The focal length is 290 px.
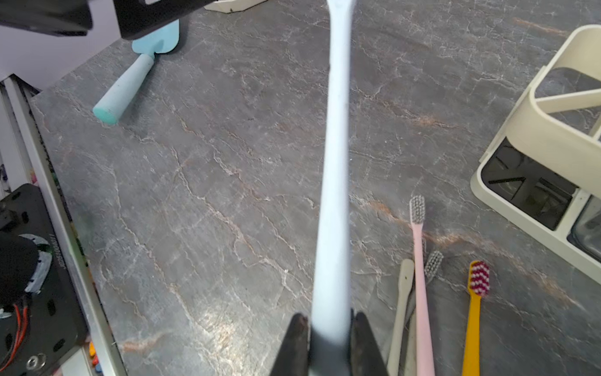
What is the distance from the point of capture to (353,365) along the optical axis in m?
0.08

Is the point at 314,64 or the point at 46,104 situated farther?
the point at 46,104

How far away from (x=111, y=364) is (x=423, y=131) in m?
0.34

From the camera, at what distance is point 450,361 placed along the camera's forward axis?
0.21m

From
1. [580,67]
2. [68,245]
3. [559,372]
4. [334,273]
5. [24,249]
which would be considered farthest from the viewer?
[68,245]

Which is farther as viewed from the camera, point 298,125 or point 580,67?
point 298,125

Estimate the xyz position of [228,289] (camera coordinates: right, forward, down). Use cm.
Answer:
(-6.2, 27.0, 8.2)

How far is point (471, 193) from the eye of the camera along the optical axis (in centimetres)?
25.1

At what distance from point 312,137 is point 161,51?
257 mm

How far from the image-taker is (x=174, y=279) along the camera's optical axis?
0.937ft

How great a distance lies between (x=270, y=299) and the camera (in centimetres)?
25.8

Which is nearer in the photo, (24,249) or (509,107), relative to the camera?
(509,107)

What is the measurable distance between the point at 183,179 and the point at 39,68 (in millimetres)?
345

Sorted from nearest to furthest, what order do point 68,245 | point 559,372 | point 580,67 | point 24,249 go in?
point 580,67
point 559,372
point 24,249
point 68,245

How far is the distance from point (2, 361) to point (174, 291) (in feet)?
0.49

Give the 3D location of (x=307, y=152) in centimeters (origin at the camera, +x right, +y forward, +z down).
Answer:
(0.9, 30.4, -3.6)

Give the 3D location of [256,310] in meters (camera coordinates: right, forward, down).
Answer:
(-0.036, 0.258, 0.096)

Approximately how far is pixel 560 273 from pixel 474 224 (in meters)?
0.07

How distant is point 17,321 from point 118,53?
12.86 inches

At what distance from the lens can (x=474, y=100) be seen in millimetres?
281

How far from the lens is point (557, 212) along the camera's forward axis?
0.21 meters

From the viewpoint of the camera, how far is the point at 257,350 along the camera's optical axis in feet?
0.81

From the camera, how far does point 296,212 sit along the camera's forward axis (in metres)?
0.28
